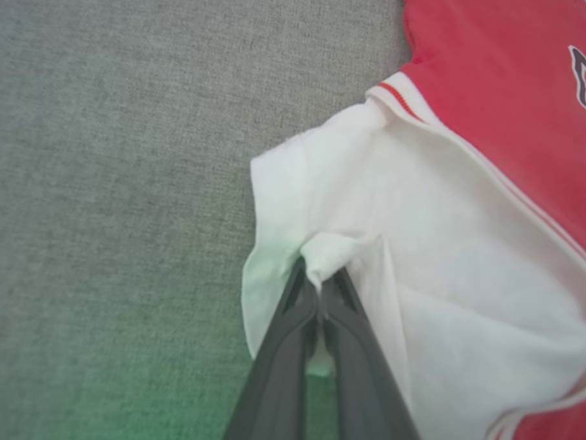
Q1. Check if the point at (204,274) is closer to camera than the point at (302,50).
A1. Yes.

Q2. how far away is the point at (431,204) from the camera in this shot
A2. Maybe 0.103 meters.

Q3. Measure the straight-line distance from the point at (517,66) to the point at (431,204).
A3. My estimate is 0.082 meters.

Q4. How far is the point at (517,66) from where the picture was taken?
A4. Roughly 0.124 meters.

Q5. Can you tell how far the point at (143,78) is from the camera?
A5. Its depth is about 0.107 meters.

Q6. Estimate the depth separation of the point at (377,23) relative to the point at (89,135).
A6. 0.027 meters more distance.

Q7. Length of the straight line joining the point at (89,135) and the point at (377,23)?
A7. It comes to 0.117 meters.

